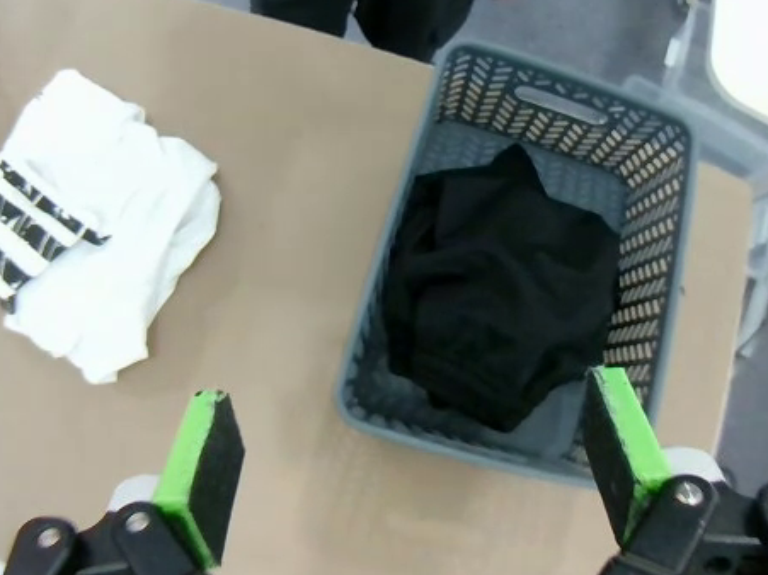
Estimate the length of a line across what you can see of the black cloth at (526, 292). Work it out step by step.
Real size ≈ 16.1 cm
Endpoints: (391, 258), (610, 313)
Apparent size = √((610 - 391)² + (313 - 258)²) = 226 px
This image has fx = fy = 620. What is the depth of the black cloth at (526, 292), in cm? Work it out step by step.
Depth = focal length · real size / apparent size = 620 · 16.1 / 226 = 44.2 cm
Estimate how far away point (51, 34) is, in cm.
54.9
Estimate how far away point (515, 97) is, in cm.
51.6
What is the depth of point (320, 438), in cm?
49.5
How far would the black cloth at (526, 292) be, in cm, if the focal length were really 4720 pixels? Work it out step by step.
Depth = focal length · real size / apparent size = 4720 · 16.1 / 226 = 336.2 cm
